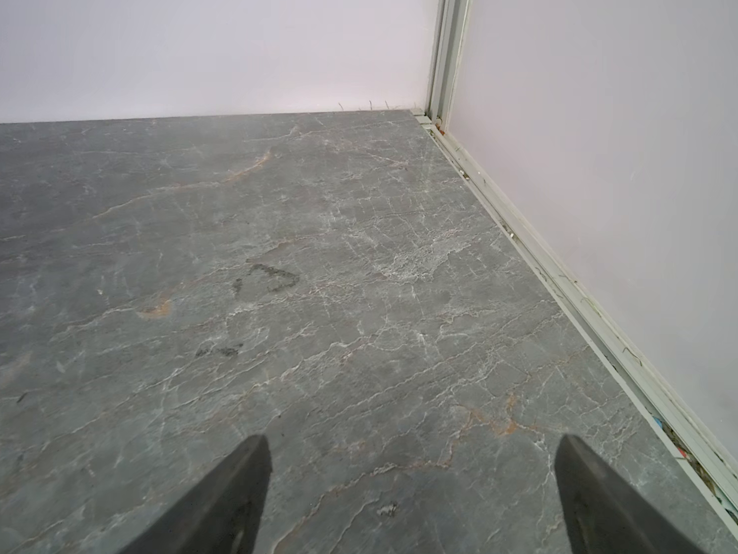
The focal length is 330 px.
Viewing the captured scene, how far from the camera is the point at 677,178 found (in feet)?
0.754

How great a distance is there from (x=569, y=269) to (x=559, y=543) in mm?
251

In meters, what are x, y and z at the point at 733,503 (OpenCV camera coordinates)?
(0.239, 0.140, 0.195)

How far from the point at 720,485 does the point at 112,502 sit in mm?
364

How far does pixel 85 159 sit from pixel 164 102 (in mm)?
131

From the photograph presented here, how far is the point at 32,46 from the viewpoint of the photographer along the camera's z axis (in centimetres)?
41.2

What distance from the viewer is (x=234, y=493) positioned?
8.4 cm

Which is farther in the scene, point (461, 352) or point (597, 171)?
point (597, 171)

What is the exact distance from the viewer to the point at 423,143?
0.448 meters

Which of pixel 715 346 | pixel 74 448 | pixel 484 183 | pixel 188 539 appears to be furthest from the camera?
pixel 484 183

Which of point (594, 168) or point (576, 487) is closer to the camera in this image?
point (576, 487)

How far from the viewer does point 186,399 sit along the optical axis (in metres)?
0.224

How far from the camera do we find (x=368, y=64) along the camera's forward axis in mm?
500

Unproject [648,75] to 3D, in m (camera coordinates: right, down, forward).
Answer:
(0.223, -0.150, 0.234)

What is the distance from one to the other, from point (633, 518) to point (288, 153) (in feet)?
1.397

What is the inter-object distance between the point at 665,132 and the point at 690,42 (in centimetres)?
5.7

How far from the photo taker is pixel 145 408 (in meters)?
0.221

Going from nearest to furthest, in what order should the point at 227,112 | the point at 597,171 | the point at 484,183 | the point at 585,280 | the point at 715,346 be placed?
the point at 715,346
the point at 597,171
the point at 585,280
the point at 484,183
the point at 227,112

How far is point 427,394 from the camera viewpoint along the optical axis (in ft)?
0.740

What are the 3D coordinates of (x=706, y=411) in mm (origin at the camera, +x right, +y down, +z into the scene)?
(276, 103, 243)

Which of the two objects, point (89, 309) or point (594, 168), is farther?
point (594, 168)

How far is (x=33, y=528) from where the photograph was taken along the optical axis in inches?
7.30

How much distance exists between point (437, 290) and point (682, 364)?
0.218 metres
